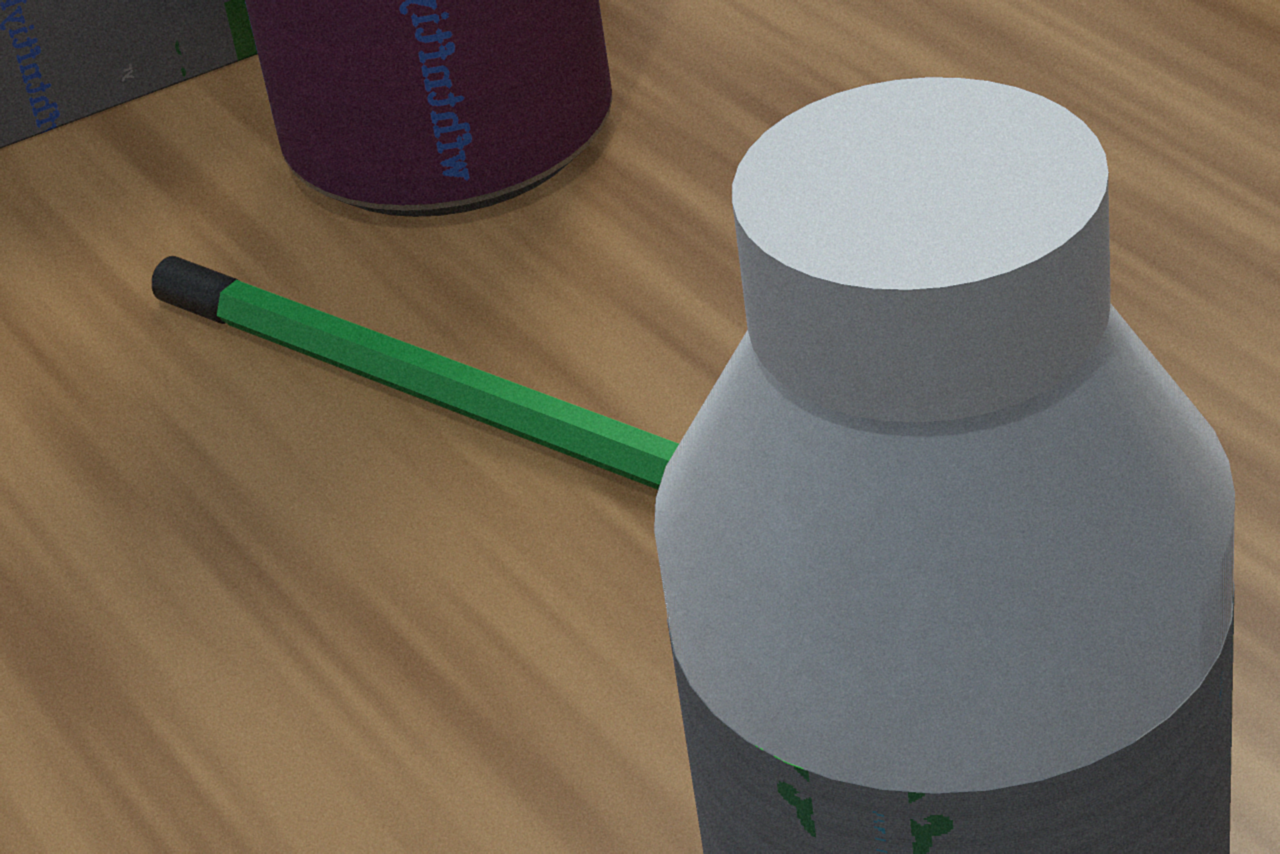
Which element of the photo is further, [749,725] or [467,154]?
[467,154]

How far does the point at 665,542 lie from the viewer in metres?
0.241

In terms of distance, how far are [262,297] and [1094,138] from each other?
199mm

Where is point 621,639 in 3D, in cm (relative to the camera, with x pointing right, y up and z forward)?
(-0.2, -2.6, 34.6)

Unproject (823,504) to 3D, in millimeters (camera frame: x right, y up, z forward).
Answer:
(15, -6, 225)

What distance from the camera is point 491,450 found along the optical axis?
14.88 inches

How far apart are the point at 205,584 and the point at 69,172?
4.30 inches

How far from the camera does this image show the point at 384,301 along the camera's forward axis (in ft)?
1.339

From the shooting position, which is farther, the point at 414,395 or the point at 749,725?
the point at 414,395

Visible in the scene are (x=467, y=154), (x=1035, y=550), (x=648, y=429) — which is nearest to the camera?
(x=1035, y=550)

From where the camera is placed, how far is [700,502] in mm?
236

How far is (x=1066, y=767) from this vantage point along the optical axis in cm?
23.1

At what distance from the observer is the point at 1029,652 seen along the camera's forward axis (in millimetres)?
223

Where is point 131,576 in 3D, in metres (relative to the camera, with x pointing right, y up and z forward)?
(-0.067, -0.020, 0.366)

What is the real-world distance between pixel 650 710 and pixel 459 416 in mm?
66

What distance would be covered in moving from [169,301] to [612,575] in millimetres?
94

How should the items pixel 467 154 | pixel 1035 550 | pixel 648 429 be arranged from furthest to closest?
pixel 467 154
pixel 648 429
pixel 1035 550

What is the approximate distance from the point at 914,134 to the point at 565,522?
0.476ft

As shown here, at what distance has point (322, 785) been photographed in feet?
1.089

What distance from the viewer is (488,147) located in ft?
1.356

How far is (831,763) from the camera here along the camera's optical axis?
0.762 feet

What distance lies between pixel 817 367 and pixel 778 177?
0.017 m
